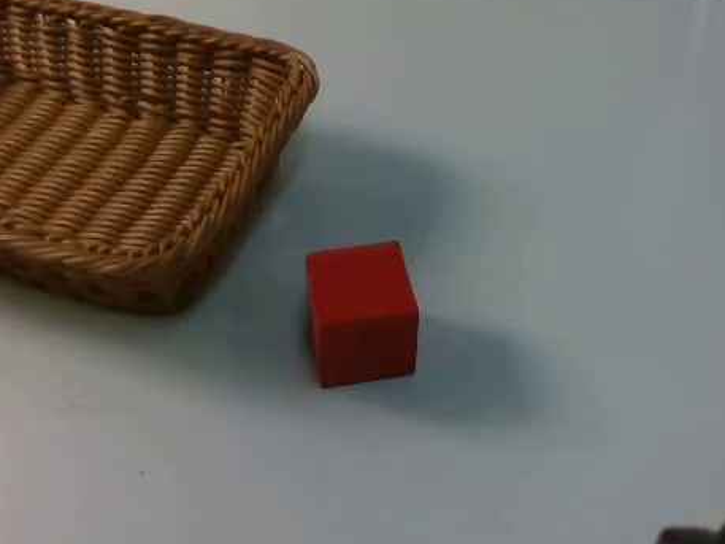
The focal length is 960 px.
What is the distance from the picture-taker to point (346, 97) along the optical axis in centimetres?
66.6

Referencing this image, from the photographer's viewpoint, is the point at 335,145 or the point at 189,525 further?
the point at 335,145

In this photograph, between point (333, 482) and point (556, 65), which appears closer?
point (333, 482)

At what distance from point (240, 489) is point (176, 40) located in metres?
0.295

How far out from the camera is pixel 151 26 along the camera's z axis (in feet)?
1.987

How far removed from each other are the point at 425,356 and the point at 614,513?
4.87 inches

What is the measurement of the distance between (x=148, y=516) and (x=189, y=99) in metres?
0.291

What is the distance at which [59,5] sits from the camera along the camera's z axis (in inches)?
24.64

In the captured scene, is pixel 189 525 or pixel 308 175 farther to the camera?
pixel 308 175

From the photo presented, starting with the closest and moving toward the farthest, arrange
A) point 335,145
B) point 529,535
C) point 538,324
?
point 529,535 → point 538,324 → point 335,145

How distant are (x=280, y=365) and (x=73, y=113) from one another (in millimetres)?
259

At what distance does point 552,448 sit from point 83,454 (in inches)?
8.85

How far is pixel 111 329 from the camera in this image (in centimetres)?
51.6

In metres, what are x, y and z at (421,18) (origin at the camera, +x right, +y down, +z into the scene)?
(0.044, -0.188, 0.737)

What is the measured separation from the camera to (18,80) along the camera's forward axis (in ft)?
2.195

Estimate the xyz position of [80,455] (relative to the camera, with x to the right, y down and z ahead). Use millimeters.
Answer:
(-135, 88, 458)

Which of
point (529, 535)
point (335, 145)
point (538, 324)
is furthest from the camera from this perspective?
point (335, 145)

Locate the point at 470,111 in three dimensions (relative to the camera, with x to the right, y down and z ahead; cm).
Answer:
(7.2, -10.6, 65.2)

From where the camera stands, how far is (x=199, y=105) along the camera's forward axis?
0.623 m

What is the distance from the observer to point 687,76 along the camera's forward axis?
2.219ft

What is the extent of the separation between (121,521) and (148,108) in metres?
0.303

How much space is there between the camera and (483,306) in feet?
1.725

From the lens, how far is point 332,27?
72.7cm
